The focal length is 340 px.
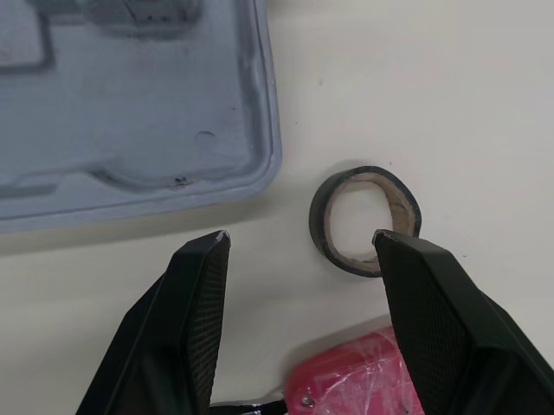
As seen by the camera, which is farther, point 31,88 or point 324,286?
point 324,286

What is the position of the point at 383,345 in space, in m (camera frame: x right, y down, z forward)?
(0.041, 0.052, 0.129)

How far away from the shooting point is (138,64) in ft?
0.362

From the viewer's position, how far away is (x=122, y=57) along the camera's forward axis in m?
0.109

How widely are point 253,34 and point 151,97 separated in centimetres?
4.0

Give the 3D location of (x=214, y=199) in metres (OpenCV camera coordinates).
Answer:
(-0.020, -0.004, 0.107)

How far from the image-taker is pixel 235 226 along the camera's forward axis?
0.399 ft

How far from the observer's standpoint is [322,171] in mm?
131

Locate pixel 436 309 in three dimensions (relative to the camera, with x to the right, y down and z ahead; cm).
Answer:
(3.2, 2.0, 6.7)

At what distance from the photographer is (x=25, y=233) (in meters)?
0.109

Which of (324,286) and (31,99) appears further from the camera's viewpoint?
(324,286)

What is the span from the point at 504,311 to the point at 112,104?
12.1 centimetres

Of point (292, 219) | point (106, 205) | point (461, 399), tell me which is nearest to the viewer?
point (461, 399)

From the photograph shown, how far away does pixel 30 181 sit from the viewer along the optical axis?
10.5 cm

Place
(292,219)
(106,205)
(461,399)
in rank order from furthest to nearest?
(292,219)
(106,205)
(461,399)

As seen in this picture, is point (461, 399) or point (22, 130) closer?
point (461, 399)

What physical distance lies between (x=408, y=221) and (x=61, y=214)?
0.120 metres

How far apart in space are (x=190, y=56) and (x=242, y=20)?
0.021 m

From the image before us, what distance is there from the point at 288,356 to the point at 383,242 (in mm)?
60

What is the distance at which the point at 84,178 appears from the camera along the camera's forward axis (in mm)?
107

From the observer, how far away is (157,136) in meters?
0.113

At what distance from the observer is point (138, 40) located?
0.359 feet

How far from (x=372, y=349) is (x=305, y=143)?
82mm
